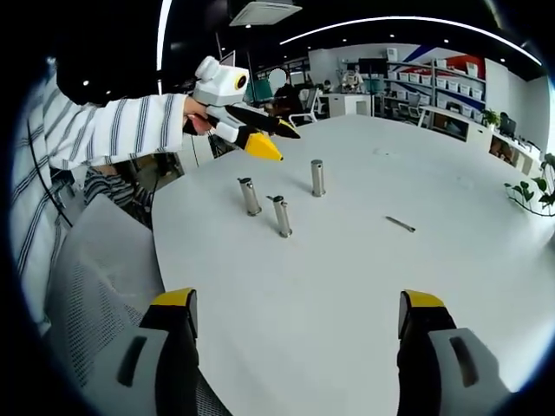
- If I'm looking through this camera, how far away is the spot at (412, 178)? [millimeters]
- approx. 340 millimeters
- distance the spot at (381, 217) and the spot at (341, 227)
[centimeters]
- approx. 7.0 centimeters
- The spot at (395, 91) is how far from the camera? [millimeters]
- approx. 3704 millimeters
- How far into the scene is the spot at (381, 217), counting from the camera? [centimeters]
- approx. 26.3 centimeters
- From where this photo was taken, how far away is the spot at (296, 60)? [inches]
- approx. 177.8 inches
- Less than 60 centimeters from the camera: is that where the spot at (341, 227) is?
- yep
